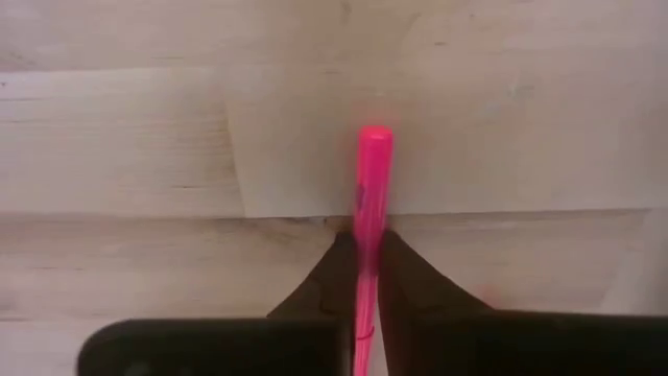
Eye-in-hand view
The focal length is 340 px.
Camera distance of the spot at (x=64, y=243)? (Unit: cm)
11.4 centimeters
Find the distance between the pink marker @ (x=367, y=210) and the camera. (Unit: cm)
9.8 centimeters
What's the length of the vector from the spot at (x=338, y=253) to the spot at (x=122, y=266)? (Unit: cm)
8.2 centimeters
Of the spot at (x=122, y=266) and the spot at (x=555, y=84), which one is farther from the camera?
the spot at (x=122, y=266)
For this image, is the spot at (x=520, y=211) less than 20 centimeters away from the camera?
yes
